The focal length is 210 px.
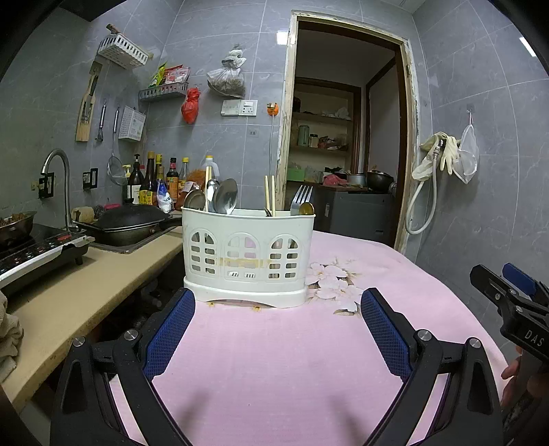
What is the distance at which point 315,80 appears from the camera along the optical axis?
6.136ft

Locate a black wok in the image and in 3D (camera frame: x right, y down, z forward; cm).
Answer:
(126,223), at (-42.1, -2.4, 48.7)

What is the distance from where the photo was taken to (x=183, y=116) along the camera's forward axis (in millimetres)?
837

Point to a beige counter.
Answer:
[85, 291]

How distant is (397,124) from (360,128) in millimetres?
757

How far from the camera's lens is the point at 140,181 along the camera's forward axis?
0.780 m

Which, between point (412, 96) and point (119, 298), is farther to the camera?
point (412, 96)

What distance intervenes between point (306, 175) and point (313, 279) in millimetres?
1992

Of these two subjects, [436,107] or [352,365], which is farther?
[436,107]

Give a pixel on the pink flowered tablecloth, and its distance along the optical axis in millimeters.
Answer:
(280, 360), 184 millimeters

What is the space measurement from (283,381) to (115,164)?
3.381ft

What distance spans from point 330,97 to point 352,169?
0.899m

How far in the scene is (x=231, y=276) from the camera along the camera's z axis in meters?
0.269

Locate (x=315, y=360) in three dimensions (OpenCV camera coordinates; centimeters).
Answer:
(4.0, 13.2, 18.5)

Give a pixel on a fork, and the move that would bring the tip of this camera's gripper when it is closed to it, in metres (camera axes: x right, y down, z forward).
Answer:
(300,199), offset (0.038, -0.084, 0.186)

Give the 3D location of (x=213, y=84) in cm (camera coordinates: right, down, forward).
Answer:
(-28.5, -67.9, 76.8)

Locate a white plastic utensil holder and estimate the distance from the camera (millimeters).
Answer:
(246, 255), 263 millimeters

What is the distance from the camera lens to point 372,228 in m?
1.405

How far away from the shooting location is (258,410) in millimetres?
123

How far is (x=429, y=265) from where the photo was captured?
909 millimetres

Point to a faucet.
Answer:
[67,188]

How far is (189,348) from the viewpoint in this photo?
18.2 centimetres

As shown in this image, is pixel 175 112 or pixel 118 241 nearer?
pixel 118 241
